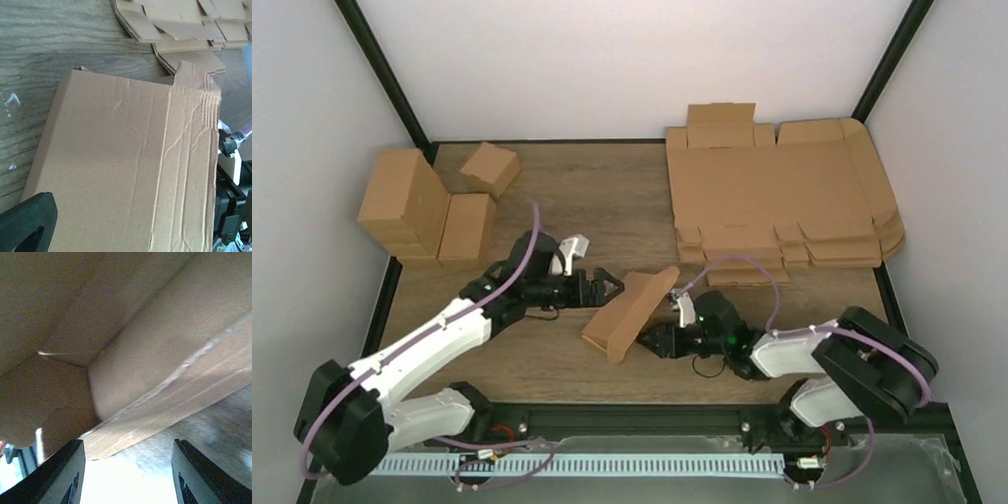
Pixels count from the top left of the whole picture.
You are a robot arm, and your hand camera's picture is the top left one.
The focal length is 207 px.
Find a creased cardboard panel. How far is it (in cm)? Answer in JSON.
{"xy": [126, 158], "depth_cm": 16.5}
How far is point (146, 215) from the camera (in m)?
0.15
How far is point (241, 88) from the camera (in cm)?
57.0
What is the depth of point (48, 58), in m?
0.22
